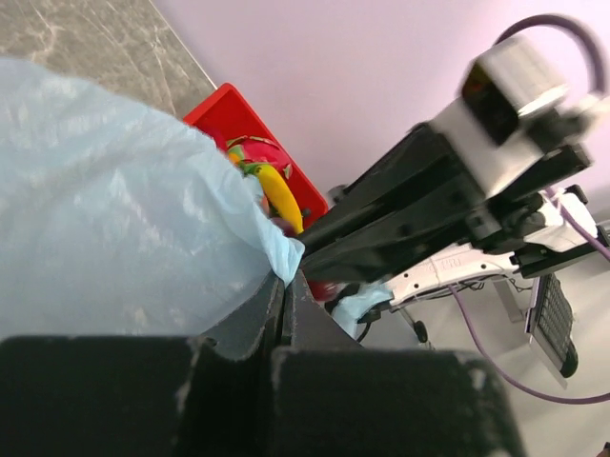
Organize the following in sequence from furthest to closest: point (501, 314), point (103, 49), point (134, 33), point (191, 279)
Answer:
point (501, 314)
point (134, 33)
point (103, 49)
point (191, 279)

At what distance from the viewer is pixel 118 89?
51.0cm

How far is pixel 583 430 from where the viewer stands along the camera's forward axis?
0.945m

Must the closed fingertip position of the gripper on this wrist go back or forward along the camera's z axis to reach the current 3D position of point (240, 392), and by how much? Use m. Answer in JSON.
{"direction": "back", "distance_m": 0.099}

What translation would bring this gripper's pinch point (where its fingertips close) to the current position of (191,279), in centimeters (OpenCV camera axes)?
(-4.1, 0.2, 0.5)

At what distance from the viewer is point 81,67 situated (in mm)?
473

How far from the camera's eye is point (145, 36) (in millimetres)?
607

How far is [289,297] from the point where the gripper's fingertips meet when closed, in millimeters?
39

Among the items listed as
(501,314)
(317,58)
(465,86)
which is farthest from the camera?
(501,314)

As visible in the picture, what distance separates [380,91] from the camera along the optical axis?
720 mm

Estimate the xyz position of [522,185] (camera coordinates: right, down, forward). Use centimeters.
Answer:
(15.4, -3.2, 26.0)

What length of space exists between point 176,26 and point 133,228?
0.727 meters

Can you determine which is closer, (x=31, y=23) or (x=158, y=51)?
(x=31, y=23)

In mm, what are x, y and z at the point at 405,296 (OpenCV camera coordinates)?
(153, 99, 561)

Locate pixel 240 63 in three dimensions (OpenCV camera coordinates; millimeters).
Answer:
(-127, -338, 747)

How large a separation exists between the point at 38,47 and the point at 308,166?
0.524 meters

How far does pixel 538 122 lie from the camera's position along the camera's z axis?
0.618ft

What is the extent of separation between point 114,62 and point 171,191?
47.6 cm

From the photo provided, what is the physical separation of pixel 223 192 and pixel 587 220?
472 millimetres

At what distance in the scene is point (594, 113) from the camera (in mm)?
186

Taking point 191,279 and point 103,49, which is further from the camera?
point 103,49

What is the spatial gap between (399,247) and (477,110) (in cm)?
9.1

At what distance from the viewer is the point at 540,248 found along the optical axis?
1.646 feet

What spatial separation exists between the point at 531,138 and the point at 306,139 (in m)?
0.637

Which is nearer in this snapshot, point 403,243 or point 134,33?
point 403,243

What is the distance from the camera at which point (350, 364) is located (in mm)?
33

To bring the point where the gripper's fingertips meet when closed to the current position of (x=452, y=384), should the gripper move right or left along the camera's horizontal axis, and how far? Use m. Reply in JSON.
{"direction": "right", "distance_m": 0.018}
